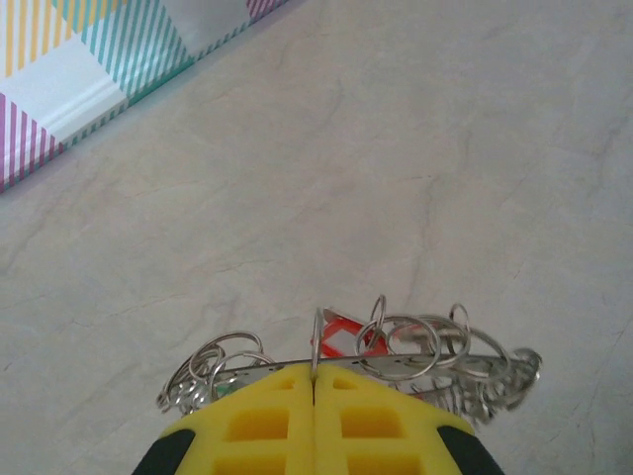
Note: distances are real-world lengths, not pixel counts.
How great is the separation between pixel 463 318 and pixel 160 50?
41.0 centimetres

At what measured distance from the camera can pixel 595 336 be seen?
11.14 inches

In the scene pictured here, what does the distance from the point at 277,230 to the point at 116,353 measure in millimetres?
172

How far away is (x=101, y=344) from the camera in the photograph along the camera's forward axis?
0.329 metres

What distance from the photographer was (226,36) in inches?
18.12

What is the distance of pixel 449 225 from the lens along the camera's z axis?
1.079 feet

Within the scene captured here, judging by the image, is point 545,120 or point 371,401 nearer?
point 371,401

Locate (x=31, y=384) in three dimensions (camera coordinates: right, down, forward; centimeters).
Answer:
(-23.6, 12.3, 32.4)

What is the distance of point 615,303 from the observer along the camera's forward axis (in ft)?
0.950

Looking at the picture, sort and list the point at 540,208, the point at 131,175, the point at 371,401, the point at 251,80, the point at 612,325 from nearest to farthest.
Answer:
the point at 371,401 < the point at 612,325 < the point at 540,208 < the point at 131,175 < the point at 251,80

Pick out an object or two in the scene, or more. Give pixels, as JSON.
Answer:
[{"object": "keyring", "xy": [415, 359]}]

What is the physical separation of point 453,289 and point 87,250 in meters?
0.331

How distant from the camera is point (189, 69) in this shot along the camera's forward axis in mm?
448

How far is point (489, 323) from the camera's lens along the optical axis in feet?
0.972

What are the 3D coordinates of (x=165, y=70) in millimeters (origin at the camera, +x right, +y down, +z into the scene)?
(-168, -194, 445)

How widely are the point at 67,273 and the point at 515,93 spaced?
0.457 meters

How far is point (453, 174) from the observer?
0.346 metres

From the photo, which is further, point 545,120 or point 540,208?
point 545,120
